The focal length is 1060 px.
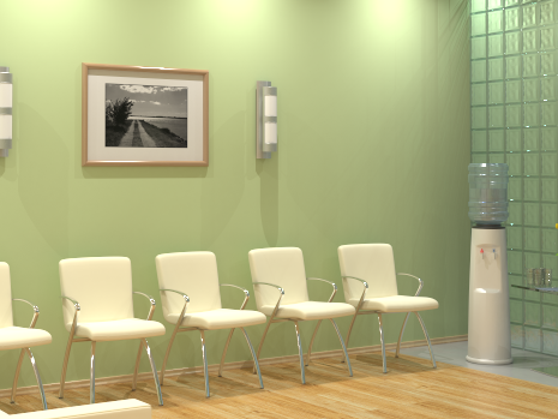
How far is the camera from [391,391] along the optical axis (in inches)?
280

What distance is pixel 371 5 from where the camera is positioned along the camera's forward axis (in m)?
8.54

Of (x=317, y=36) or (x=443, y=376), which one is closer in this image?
(x=443, y=376)

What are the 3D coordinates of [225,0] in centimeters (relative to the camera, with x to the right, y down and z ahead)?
(-40, -154, 773)

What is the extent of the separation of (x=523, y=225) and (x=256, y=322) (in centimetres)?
276

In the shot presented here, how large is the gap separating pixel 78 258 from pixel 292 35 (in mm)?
2457

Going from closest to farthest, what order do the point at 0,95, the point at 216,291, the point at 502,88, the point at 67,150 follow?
1. the point at 0,95
2. the point at 67,150
3. the point at 216,291
4. the point at 502,88

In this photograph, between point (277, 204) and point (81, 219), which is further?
point (277, 204)

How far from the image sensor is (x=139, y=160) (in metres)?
7.37

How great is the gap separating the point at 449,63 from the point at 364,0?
1.04 meters

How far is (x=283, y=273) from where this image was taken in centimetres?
788

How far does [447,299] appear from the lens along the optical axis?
9110 mm

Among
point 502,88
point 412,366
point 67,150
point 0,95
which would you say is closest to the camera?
point 0,95

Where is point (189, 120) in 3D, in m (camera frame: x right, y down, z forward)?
(-0.65, -0.64, 7.59)

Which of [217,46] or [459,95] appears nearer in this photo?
[217,46]

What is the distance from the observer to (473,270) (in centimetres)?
820

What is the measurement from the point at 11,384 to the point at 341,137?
3.18m

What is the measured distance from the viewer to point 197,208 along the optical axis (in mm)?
7657

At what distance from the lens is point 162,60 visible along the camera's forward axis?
24.4 feet

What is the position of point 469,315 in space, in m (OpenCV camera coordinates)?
(1.45, 0.80, 8.24)

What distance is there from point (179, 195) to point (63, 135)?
99cm

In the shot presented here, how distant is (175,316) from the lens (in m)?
7.15

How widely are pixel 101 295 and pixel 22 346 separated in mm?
905
